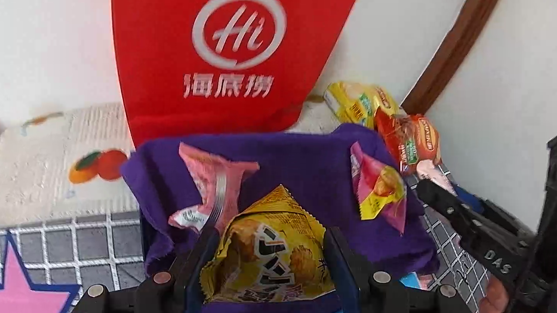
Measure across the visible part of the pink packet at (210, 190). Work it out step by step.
Physical size ~ 7.1 cm
Opposite edges: (199, 232), (219, 156)
Size in pixels = sqrt((219 - 199)**2 + (232 - 156)**2) = 79 px
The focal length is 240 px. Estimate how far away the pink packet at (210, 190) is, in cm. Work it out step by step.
Depth = focal length * physical size / size in pixels = 240 * 7.1 / 79 = 21.6 cm
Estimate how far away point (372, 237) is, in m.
0.277
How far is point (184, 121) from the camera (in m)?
0.254
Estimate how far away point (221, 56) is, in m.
0.200
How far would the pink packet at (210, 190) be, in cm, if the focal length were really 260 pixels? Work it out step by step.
Depth = focal length * physical size / size in pixels = 260 * 7.1 / 79 = 23.4 cm
